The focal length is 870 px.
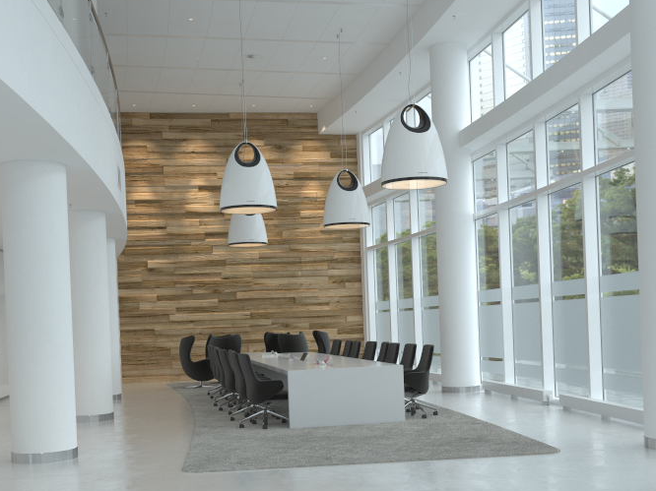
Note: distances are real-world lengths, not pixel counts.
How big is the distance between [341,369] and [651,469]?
15.2ft

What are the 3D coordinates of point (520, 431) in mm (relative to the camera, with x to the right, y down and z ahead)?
(2193, 2115, 9778)

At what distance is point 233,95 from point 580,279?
36.6 ft

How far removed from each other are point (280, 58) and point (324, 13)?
2673 millimetres

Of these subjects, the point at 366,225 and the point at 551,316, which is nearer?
the point at 551,316

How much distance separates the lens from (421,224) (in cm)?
1929

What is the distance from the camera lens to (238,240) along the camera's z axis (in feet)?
62.2

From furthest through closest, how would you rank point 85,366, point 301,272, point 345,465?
point 301,272 → point 85,366 → point 345,465

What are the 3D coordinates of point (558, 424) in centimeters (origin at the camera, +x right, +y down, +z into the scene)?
(276, 214, 1026)

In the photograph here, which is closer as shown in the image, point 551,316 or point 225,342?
point 551,316

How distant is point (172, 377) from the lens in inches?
850

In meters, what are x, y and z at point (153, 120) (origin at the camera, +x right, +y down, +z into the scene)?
(-4.34, -3.08, 22.12)

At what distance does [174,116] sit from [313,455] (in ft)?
49.7

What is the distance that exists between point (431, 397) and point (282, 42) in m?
7.40

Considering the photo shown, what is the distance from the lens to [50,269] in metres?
9.02

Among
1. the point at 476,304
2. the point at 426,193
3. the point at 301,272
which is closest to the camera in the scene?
the point at 476,304

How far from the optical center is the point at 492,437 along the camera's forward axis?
9287 millimetres

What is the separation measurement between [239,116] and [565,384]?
12.5 metres

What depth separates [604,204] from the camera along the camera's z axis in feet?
37.4

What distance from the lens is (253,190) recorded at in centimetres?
1316

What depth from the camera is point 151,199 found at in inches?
862

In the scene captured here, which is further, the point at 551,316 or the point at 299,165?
the point at 299,165

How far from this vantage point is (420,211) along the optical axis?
1935cm
